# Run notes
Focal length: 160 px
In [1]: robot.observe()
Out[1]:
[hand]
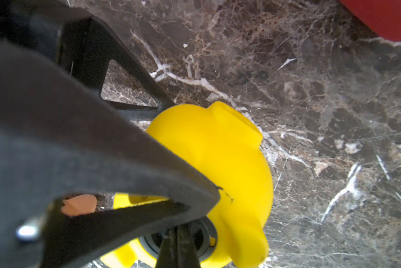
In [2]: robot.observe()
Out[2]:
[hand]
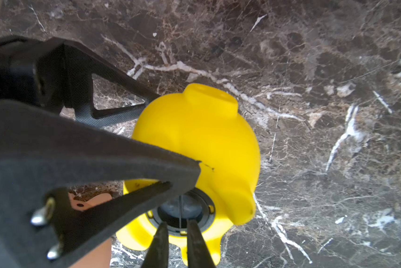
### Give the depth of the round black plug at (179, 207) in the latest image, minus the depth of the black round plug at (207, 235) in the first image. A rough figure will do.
2 centimeters.

